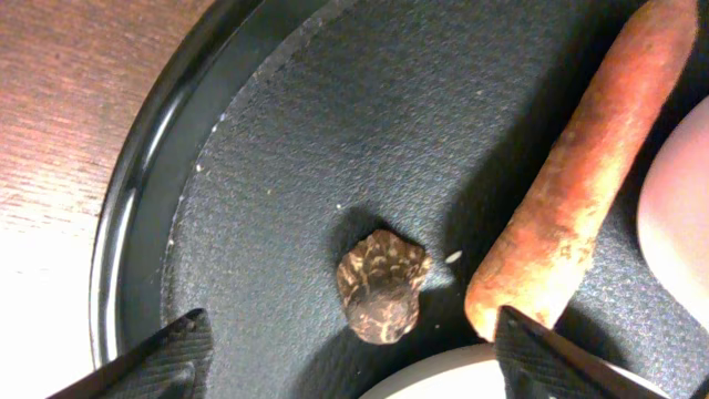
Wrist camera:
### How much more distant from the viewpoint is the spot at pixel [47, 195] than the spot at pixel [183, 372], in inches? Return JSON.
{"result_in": 2.0}

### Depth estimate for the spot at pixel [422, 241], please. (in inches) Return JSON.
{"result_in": 5.6}

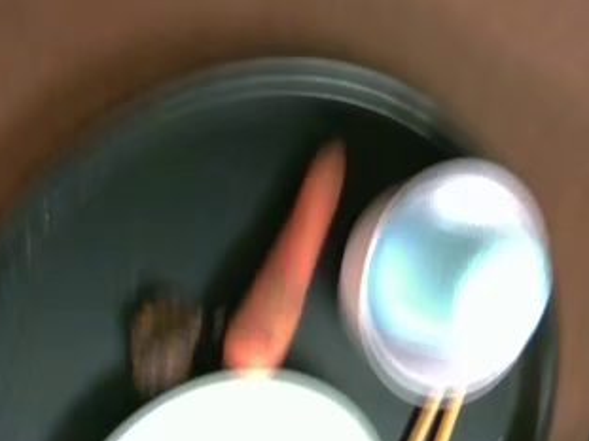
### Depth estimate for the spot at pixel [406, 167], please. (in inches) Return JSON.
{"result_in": 14.3}

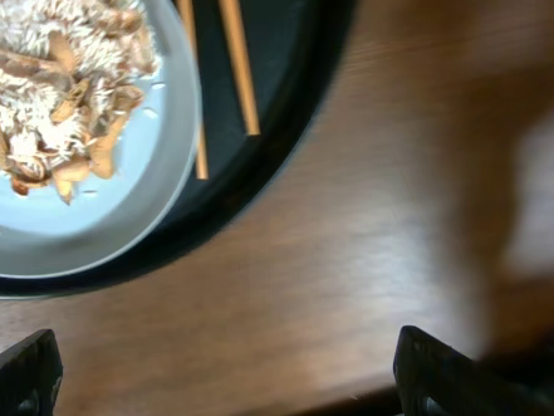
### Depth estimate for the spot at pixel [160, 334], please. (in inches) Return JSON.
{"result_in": 10.6}

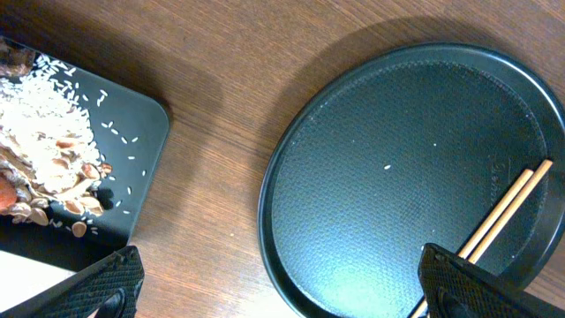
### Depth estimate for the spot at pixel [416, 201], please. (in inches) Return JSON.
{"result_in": 13.2}

